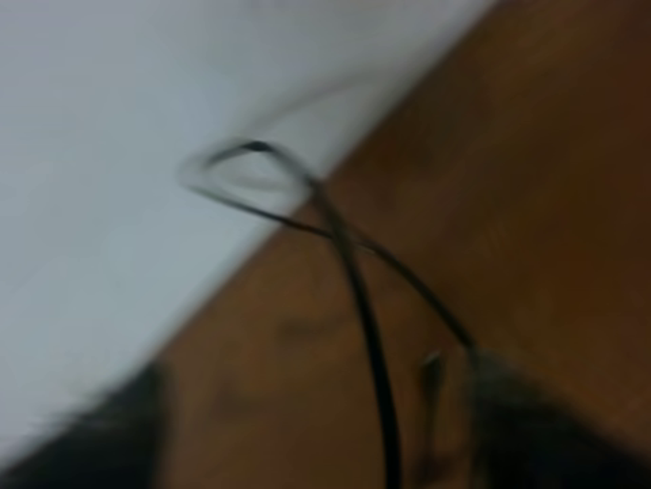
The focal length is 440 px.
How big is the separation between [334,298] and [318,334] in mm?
28

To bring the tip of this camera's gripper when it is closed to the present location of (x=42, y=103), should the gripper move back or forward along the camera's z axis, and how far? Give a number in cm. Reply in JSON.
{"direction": "forward", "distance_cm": 9.3}

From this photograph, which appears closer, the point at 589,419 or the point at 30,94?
the point at 30,94

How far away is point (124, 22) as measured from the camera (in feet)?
0.605

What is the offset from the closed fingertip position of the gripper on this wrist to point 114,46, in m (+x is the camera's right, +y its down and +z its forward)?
(-0.089, -0.122, 0.094)

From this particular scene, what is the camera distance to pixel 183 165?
25.5 cm

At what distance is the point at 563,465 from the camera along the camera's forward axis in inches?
2.28

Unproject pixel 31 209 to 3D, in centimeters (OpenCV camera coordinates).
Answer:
(-15.2, -1.8, 21.9)

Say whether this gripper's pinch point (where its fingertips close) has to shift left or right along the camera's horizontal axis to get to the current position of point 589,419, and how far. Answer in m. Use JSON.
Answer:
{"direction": "right", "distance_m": 0.138}

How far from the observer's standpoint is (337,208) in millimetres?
328

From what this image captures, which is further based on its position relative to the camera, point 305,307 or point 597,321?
point 305,307

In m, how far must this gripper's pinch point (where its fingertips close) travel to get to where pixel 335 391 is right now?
0.209

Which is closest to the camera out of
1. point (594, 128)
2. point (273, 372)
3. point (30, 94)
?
point (30, 94)

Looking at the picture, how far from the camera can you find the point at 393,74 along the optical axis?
304 mm

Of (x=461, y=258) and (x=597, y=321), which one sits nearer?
(x=597, y=321)

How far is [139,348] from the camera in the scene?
1.173 ft

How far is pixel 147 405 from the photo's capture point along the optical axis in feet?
0.259

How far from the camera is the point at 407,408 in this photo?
0.270 m

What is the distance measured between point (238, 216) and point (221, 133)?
7.4 centimetres

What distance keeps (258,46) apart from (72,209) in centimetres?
13.3

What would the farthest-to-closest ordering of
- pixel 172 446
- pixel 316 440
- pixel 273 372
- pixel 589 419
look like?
1. pixel 172 446
2. pixel 273 372
3. pixel 316 440
4. pixel 589 419

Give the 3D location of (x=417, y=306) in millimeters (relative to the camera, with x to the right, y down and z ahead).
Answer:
(58, 39, 283)

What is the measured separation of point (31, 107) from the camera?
0.611 feet

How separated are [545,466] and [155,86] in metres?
0.218

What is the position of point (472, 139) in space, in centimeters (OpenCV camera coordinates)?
(9.6, -6.9, 29.4)

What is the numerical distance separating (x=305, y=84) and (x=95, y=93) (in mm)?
120

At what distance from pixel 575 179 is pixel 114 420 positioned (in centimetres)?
26.8
